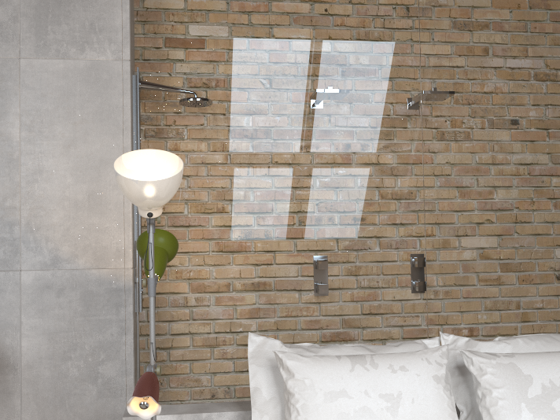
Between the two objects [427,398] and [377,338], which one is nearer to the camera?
[427,398]

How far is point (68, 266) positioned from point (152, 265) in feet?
3.62

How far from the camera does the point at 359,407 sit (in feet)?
8.55

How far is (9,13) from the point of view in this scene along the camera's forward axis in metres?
3.74

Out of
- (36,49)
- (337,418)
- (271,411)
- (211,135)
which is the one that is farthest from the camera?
(36,49)

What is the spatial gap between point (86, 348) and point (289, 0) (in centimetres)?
206

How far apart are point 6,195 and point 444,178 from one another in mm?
2254

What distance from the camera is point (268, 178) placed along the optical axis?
324 centimetres

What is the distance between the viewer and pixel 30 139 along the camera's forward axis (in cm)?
371

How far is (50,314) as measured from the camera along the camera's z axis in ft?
12.0

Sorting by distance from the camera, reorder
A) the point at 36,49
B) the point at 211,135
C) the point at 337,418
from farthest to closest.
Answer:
the point at 36,49, the point at 211,135, the point at 337,418

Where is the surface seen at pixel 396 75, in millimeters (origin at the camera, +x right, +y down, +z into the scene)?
(557, -646, 3369)

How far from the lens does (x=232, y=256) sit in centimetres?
319

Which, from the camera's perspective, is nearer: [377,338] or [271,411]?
[271,411]

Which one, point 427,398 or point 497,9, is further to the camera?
point 497,9

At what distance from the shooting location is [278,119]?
3268mm

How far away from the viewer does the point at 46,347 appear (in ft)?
12.0

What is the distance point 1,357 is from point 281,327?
5.04 feet

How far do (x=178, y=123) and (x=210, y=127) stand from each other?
0.15 m

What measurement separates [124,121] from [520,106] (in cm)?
191

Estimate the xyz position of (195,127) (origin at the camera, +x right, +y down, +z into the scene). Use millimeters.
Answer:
(-388, -380, 3208)

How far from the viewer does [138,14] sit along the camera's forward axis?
3205mm

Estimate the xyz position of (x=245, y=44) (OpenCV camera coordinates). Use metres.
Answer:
(-0.16, -0.77, 3.27)
